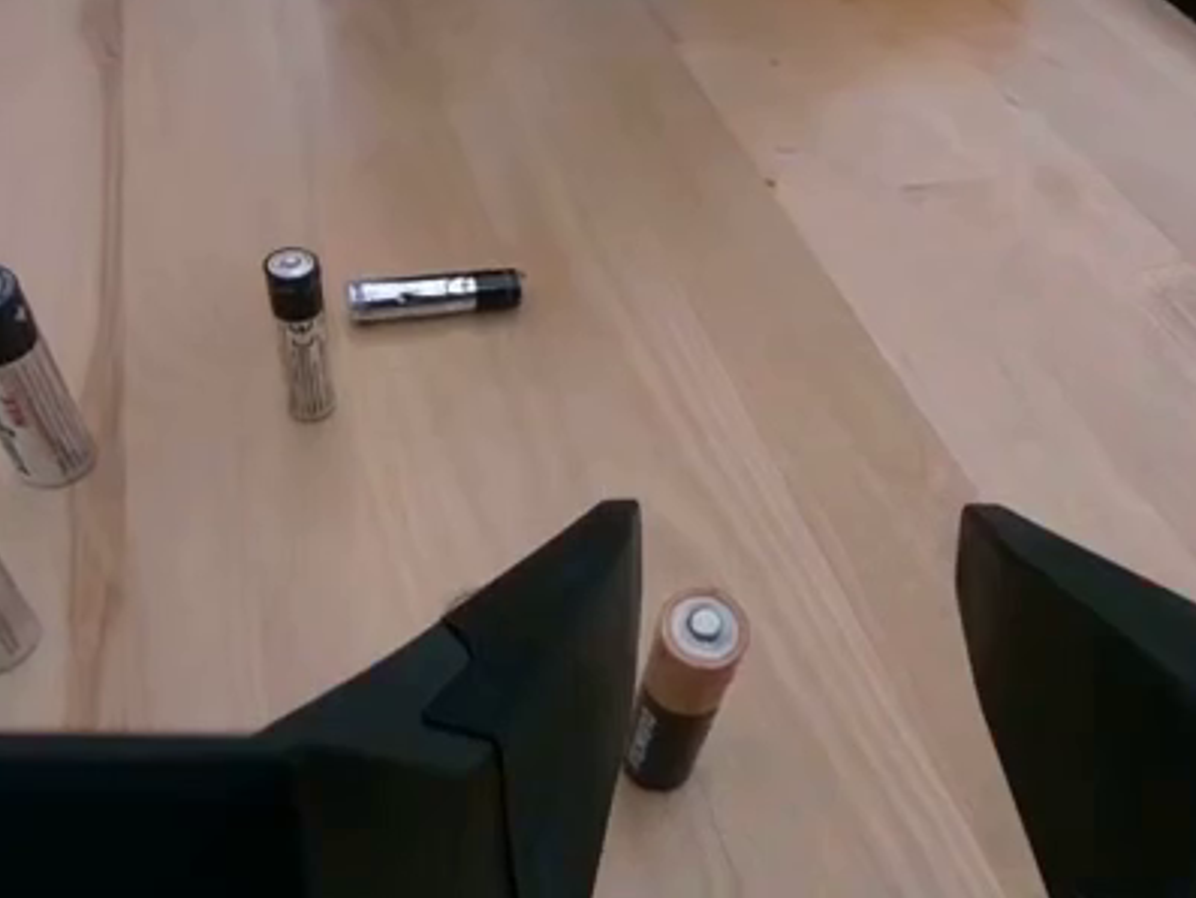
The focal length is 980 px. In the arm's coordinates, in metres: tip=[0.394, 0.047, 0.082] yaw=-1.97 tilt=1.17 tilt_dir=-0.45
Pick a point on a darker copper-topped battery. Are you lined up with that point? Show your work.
Darker copper-topped battery: at (685, 691)
Spot straight below the gripper: (705, 845)
Error right in the image: about -0.008 m
Error up in the image: about 0.009 m
Image right, in the arm's axes = (cos(yaw), sin(yaw)) = (cos(-1.97), sin(-1.97)) = (-0.389, -0.921)
Image up, in the arm's axes = (-sin(yaw), cos(yaw)) = (0.921, -0.389)
Move = error right * image right + error up * image up = -0.008 * (-0.389, -0.921) + 0.009 * (0.921, -0.389) = (0.011, 0.004) m
Goal = tip + move = (0.394, 0.047) + (0.011, 0.004) = (0.405, 0.051) m
Length of the move = sqrt(0.011^2 + 0.004^2) = 0.012 m
Lined up (within 0.02 m)? 0.012 < 0.02, so yes
